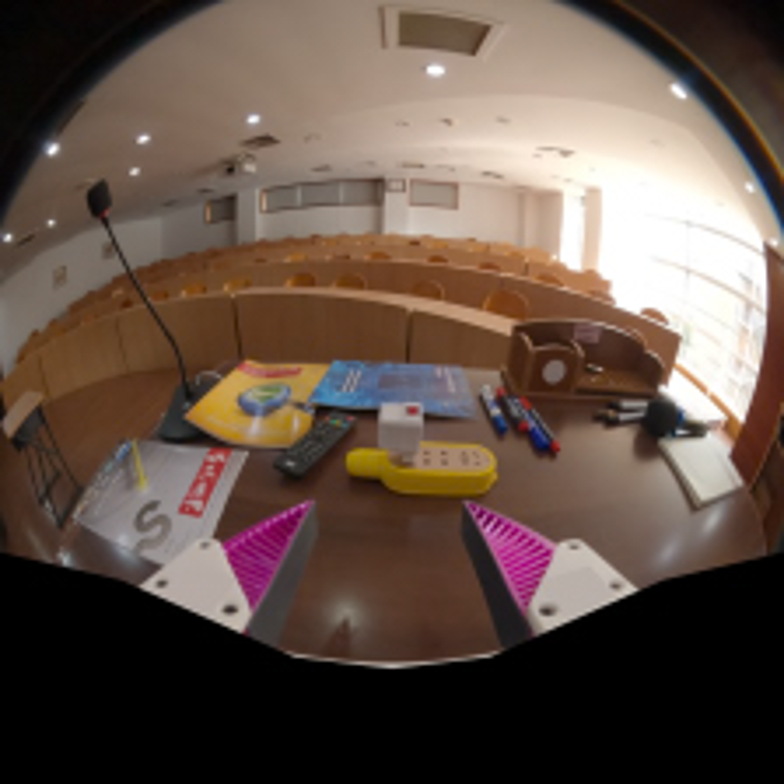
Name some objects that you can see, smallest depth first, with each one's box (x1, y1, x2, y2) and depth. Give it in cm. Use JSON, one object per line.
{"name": "yellow power strip", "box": [346, 441, 497, 497], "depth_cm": 34.3}
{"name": "black gooseneck microphone", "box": [88, 178, 217, 441], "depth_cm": 40.3}
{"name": "black remote control", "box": [273, 410, 357, 476], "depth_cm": 43.9}
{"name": "yellow booklet", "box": [186, 360, 329, 448], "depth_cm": 49.7}
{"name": "marker pen", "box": [497, 385, 528, 434], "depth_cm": 50.8}
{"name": "wooden desk organizer", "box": [508, 318, 665, 396], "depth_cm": 51.8}
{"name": "blue booklet", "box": [308, 360, 476, 416], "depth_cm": 56.3}
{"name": "wooden auditorium chair", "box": [483, 290, 528, 322], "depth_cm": 239.7}
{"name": "wooden auditorium chair", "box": [410, 280, 444, 301], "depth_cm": 248.1}
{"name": "wooden auditorium chair", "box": [332, 273, 368, 290], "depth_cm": 287.2}
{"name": "wooden auditorium chair", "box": [182, 280, 206, 298], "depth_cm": 318.4}

